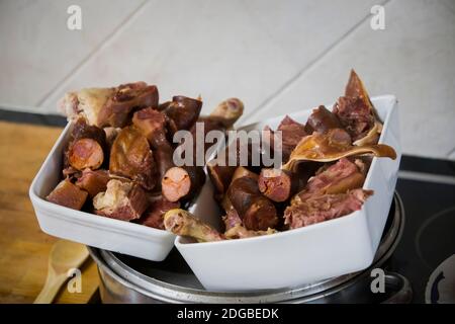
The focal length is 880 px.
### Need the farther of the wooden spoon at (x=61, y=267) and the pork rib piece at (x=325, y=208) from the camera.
The wooden spoon.

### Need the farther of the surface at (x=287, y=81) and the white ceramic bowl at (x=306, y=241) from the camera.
The surface at (x=287, y=81).

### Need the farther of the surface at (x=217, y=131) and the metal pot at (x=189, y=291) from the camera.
The surface at (x=217, y=131).

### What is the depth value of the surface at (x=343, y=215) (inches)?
About 29.6 inches.

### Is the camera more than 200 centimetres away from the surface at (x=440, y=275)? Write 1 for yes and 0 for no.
0

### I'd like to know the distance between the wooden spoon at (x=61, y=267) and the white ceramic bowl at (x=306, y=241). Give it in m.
About 0.341 metres.

